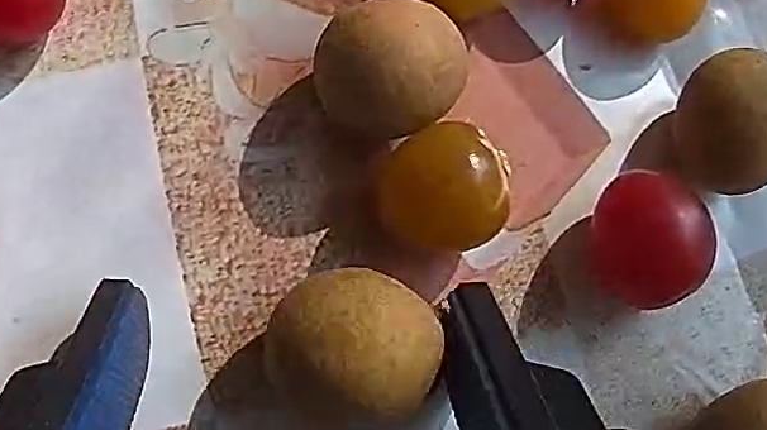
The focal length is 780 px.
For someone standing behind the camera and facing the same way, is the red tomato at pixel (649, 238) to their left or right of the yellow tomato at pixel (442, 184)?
Right.

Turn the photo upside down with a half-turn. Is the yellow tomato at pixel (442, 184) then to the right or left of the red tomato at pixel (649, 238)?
Right.

